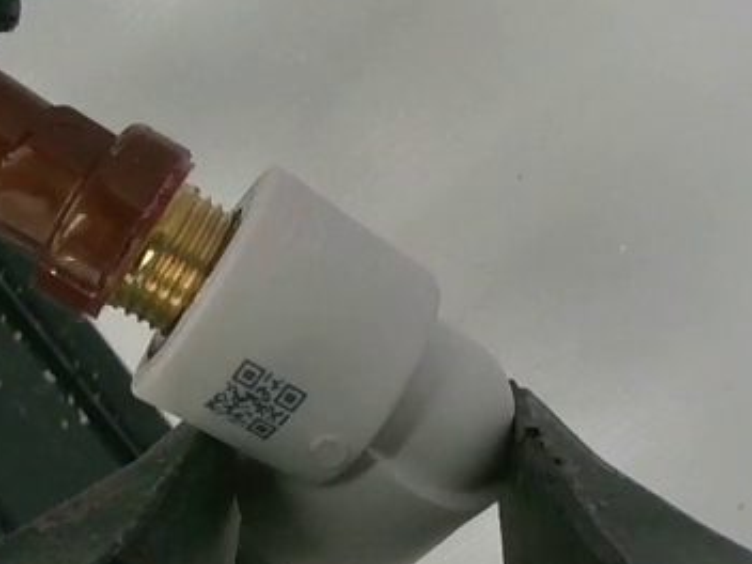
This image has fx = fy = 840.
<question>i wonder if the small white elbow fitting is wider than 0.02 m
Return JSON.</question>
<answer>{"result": true}</answer>
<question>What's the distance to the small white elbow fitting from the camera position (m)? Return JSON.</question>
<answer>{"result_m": 0.105}</answer>
